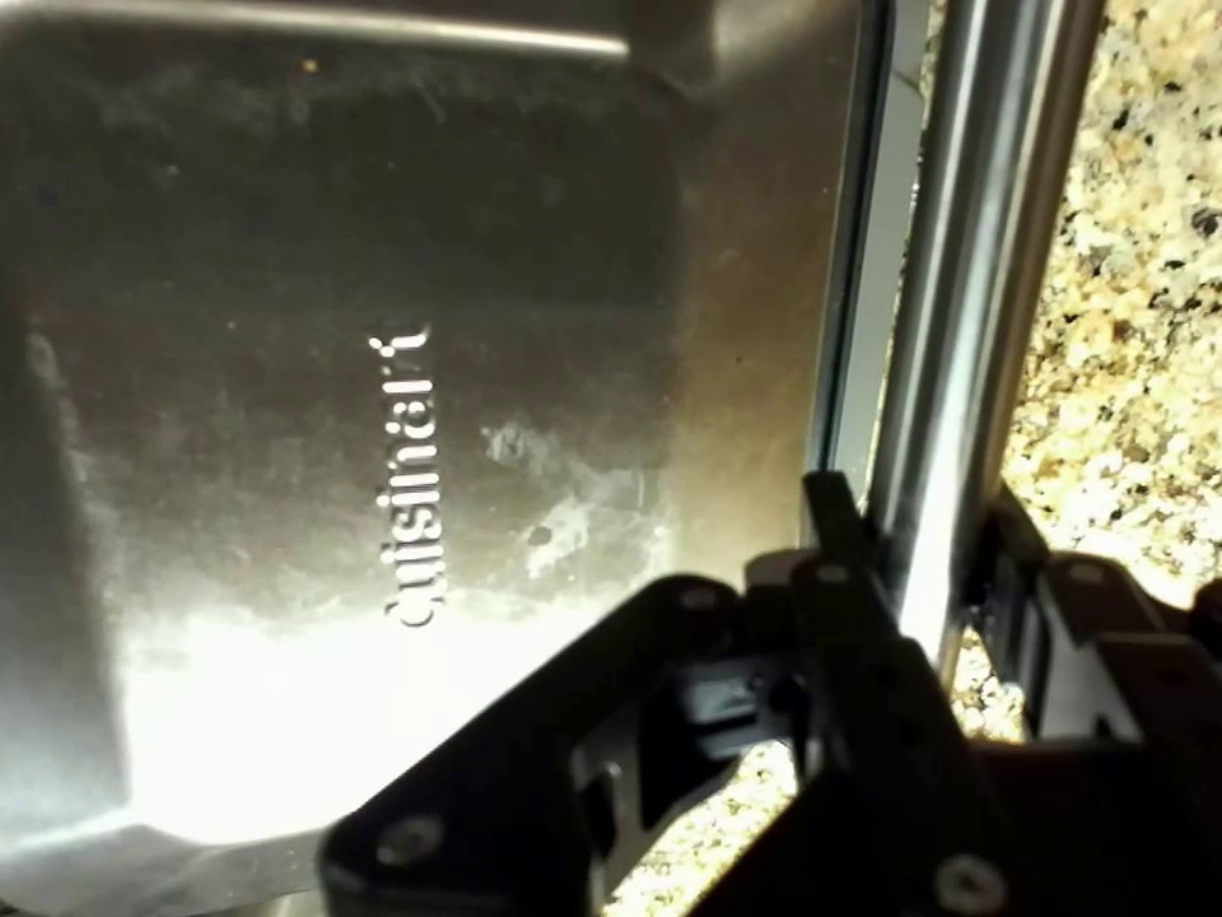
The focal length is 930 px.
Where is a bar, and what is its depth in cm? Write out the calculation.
Location: (988, 255)
Opposite edges: (900, 316), (1025, 343)
Span in the image = √((1025 − 900)² + (343 − 316)²) = 128 px
Physical span ≈ 1.9 cm
Depth = focal length × physical span / span in the image = 930 × 1.9 / 128 = 13.8 cm
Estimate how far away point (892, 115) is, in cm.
28.5
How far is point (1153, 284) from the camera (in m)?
0.417
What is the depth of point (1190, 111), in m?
0.385
